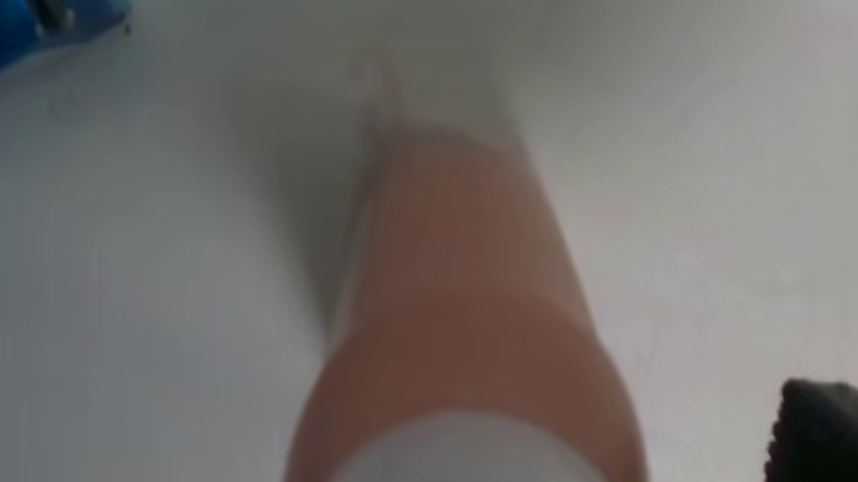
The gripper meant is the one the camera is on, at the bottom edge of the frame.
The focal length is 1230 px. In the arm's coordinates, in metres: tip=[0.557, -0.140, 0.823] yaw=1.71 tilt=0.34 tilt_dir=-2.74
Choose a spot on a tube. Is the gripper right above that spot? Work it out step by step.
Tube: pixel (468, 349)
Where the gripper would land: (365, 474)
Error right in the image ≈ 0.009 m
Error up in the image ≈ 0.016 m
Image right, in the arm's axes = (cos(yaw), sin(yaw)) = (cos(1.71), sin(1.71)) = (-0.139, 0.990)
Image up, in the arm's axes = (-sin(yaw), cos(yaw)) = (-0.990, -0.139)
Move = error right · image right + error up · image up = 0.009 · (-0.139, 0.990) + 0.016 · (-0.990, -0.139) = (-0.017, 0.007) m
Target = tip + move = (0.557, -0.140) + (-0.017, 0.007) = (0.540, -0.133) m
Length of the move = √((-0.017)² + 0.007²) = 0.018 m
Lined up (within 0.02 m)? 0.018 < 0.02, so yes
